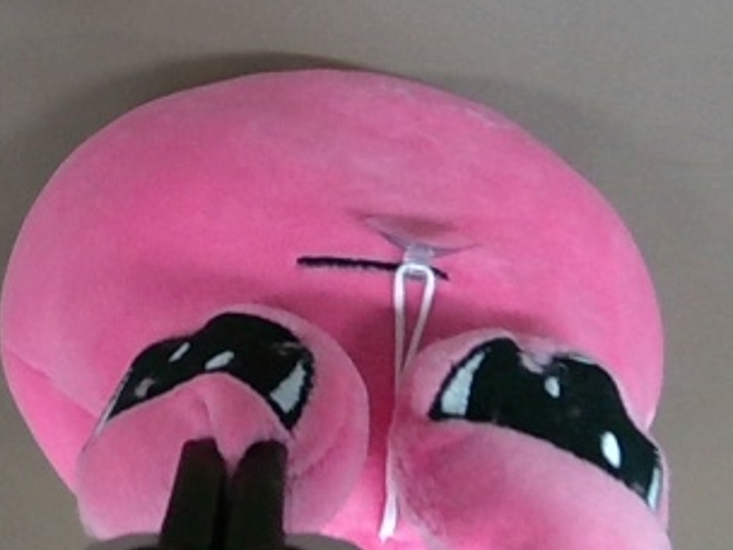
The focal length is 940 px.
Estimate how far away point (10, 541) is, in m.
0.377
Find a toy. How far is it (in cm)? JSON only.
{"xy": [333, 264], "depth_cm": 22.4}
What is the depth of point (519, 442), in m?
0.178
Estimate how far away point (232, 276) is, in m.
0.224
